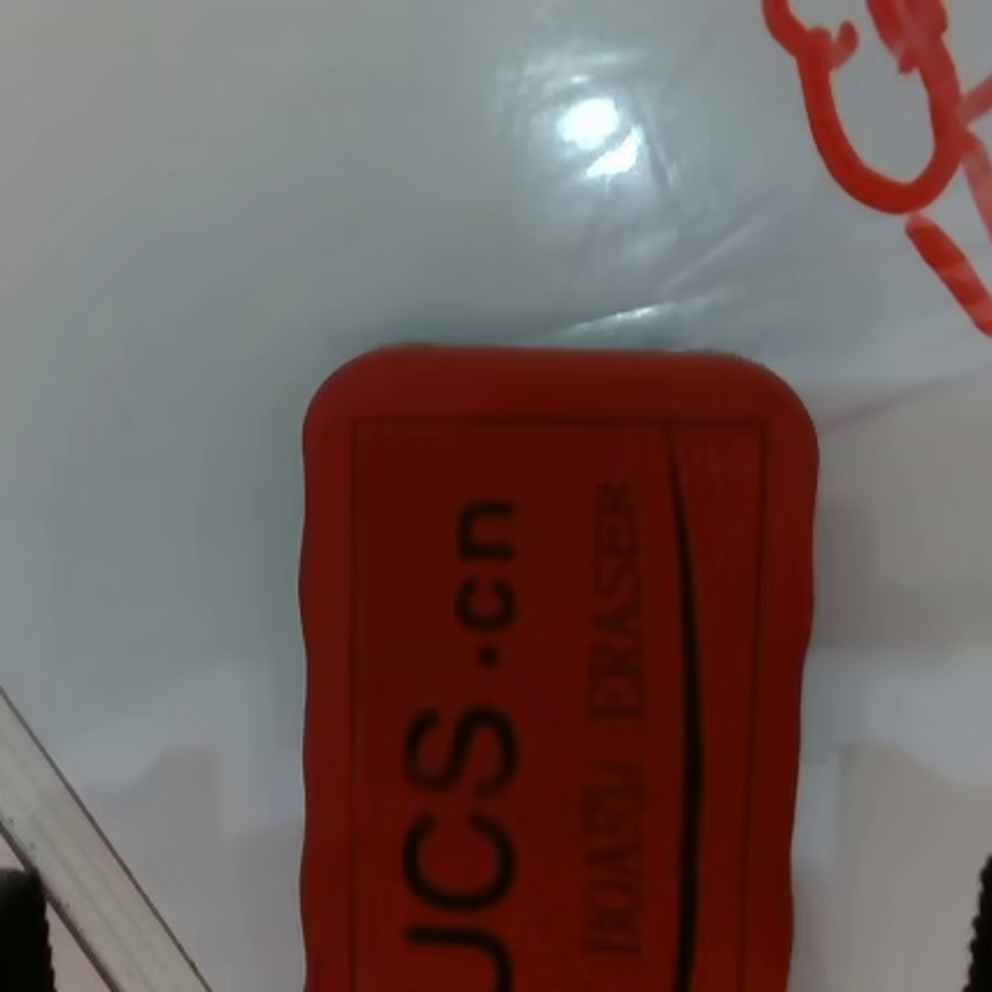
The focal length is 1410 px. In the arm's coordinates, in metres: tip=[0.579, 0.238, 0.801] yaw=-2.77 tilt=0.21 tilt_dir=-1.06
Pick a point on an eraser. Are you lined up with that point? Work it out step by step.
Eraser: pixel (557, 725)
Going straight down, the gripper lands at: (505, 767)
Error right in the picture ≈ 0.006 m
Error up in the picture ≈ 0.005 m
Picture right, in the arm's axes = (cos(yaw), sin(yaw)) = (cos(-2.77), sin(-2.77)) = (-0.932, -0.363)
Picture up, in the arm's axes = (-sin(yaw), cos(yaw)) = (0.363, -0.932)
Move = error right × picture right + error up × picture up = 0.006 × (-0.932, -0.363) + 0.005 × (0.363, -0.932) = (-0.004, -0.007) m
Target = tip + move = (0.579, 0.238) + (-0.004, -0.007) = (0.575, 0.231) m
Length of the move = √((-0.004)² + (-0.007)²) = 0.008 m
Lined up (within 0.02 m)? 0.008 < 0.02, so yes
